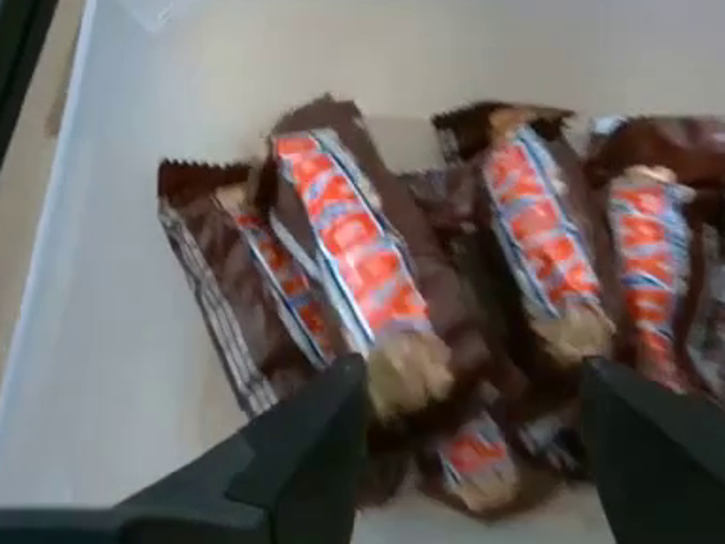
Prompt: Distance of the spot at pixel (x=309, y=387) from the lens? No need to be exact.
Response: I'd estimate 0.09 metres.

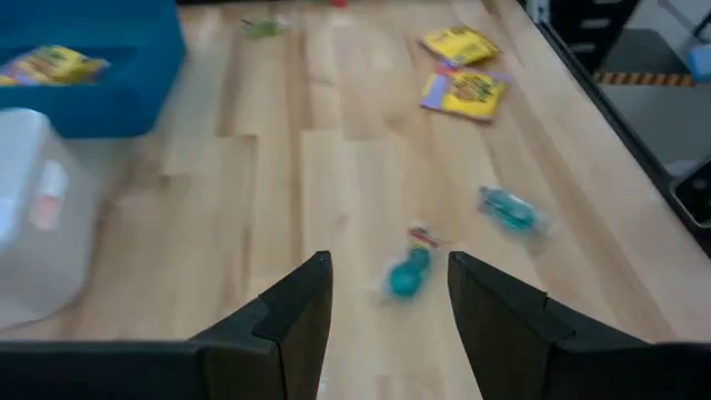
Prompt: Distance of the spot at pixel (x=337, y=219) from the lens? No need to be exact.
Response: I'd estimate 0.31 metres.

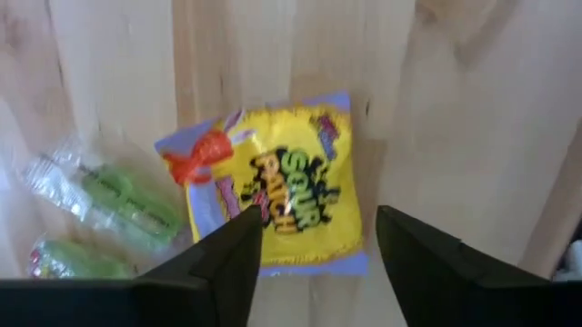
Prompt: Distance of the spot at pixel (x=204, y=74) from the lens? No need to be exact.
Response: I'd estimate 0.12 metres.

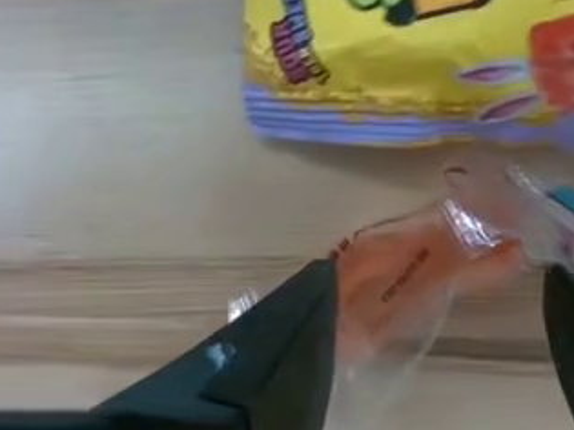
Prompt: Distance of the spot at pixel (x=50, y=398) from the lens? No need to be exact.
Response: I'd estimate 0.15 metres.

